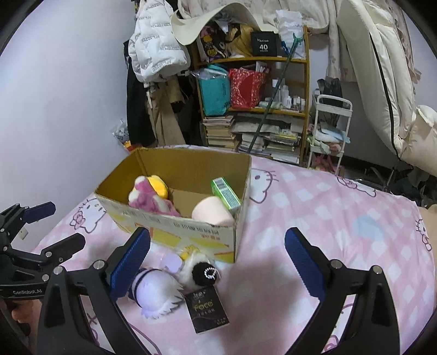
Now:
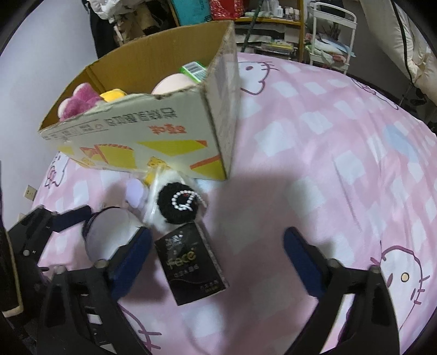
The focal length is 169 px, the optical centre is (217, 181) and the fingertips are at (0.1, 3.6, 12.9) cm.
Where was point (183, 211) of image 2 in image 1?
[209, 279]
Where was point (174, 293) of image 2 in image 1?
[196, 325]
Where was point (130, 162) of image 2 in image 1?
[172, 242]
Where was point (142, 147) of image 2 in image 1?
[189, 239]
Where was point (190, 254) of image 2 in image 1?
[210, 302]
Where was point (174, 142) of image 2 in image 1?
[210, 242]
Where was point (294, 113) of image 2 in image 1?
[284, 220]
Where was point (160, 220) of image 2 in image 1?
[191, 282]
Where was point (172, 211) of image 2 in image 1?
[203, 278]
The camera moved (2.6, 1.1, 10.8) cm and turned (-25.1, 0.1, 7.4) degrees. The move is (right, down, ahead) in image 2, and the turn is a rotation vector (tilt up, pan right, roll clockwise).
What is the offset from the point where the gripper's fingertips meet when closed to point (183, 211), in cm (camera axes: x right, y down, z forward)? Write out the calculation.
Same point in image 1: (209, 279)
Lens distortion: too large to triangulate
Estimated depth ≈ 12.6 cm
Right of the camera = (x - centre x) * depth / focal length = (183 - 217) * 12.6 / 169 = -2.5 cm
Down from the camera = (y - centre y) * depth / focal length = (211 - 181) * 12.6 / 169 = 2.2 cm
Offset = (right, down, depth) - fingertips = (-2.5, 2.2, 12.6) - (0.1, 3.6, 12.9) = (-2.6, -1.4, -0.3) cm
Between the fingers? maybe
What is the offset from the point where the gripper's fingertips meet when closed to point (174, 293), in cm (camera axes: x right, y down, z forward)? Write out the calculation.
Same point in image 1: (196, 325)
Lens distortion: too large to triangulate
Estimated depth ≈ 11.3 cm
Right of the camera ≈ -3.5 cm
Down from the camera ≈ 9.2 cm
Offset = (right, down, depth) - fingertips = (-3.5, 9.2, 11.3) - (0.1, 3.6, 12.9) = (-3.6, 5.6, -1.6) cm
Between the fingers? no
